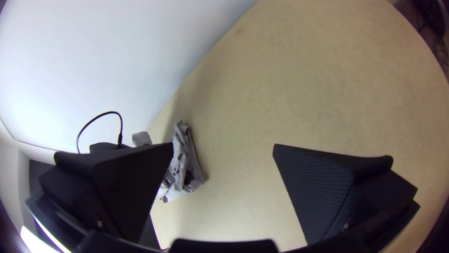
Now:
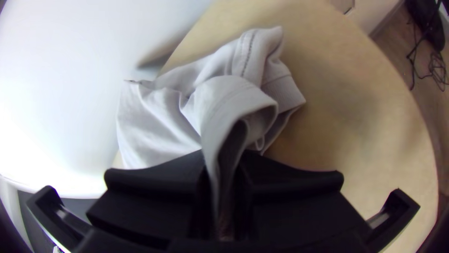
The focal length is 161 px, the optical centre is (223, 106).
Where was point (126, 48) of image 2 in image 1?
out of view
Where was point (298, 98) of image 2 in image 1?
out of view
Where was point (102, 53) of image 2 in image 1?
out of view
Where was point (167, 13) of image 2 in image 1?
out of view
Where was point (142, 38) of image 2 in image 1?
out of view
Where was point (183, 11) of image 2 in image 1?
out of view
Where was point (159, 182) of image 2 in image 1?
on the gripper
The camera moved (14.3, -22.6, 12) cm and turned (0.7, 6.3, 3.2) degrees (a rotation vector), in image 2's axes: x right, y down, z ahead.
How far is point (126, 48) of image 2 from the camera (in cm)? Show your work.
In image 1: out of view, so can't triangulate
Depth by eye ≈ 22.3 cm
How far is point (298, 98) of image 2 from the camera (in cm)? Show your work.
In image 1: out of view, so can't triangulate
Depth by eye ≈ 9.3 cm
